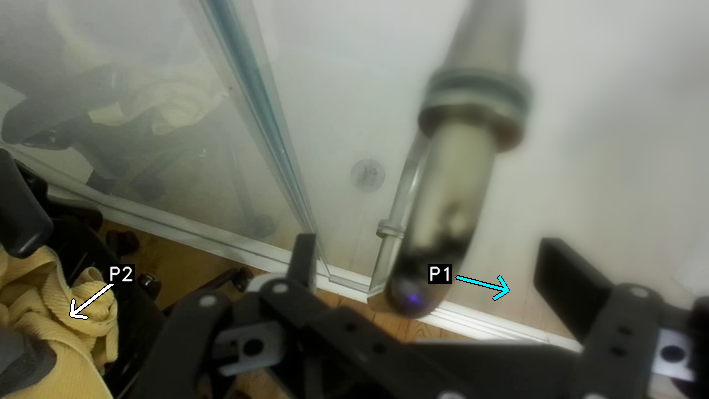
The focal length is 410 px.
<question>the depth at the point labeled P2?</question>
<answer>66 centimetres</answer>
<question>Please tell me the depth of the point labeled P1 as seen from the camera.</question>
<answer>117 centimetres</answer>
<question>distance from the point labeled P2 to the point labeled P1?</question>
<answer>104 centimetres</answer>
